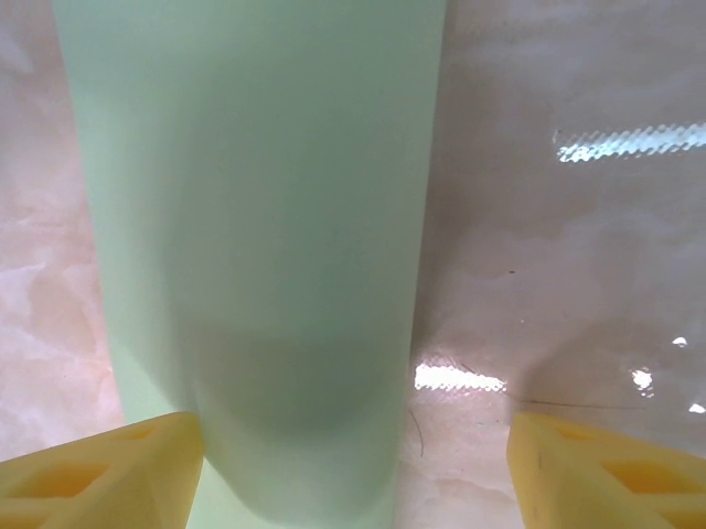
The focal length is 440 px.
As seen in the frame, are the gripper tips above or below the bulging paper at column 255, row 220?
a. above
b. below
b. below

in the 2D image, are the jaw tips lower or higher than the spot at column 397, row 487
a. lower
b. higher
b. higher

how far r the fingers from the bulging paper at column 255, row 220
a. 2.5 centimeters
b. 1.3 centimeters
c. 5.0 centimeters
c. 5.0 centimeters

